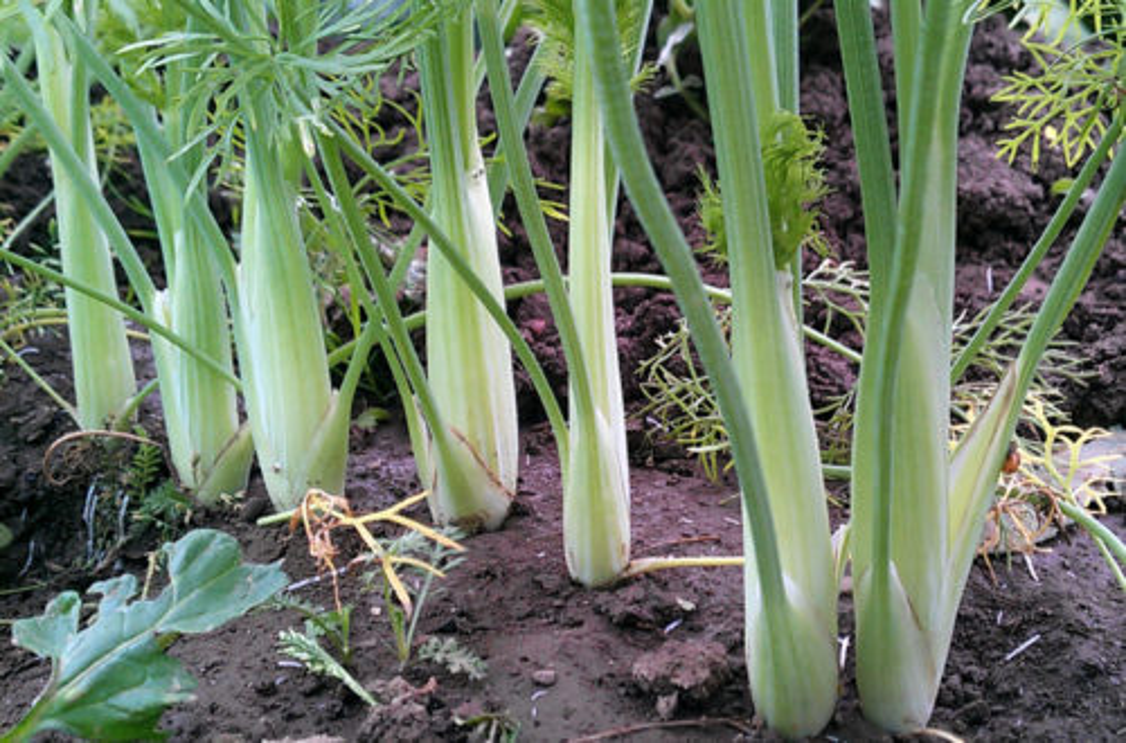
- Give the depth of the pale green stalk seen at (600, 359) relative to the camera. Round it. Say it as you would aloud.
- Seventy-two centimetres
